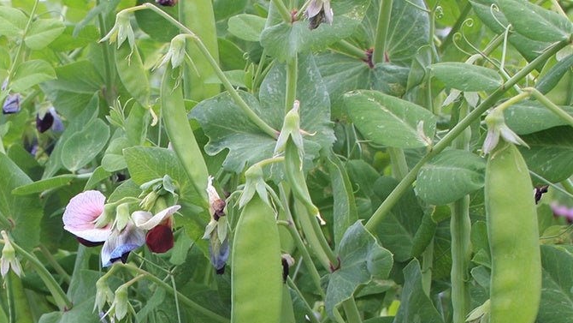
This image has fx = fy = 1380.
**Wider than 1 cm? I mean the pink flower at [87, 218]. True or false?**
true

**Find the depth of the young pod at [512, 243].**
That's 51 cm.

**What is the depth value of the pink flower at [87, 218]?**
Roughly 57 cm from the viewpoint.

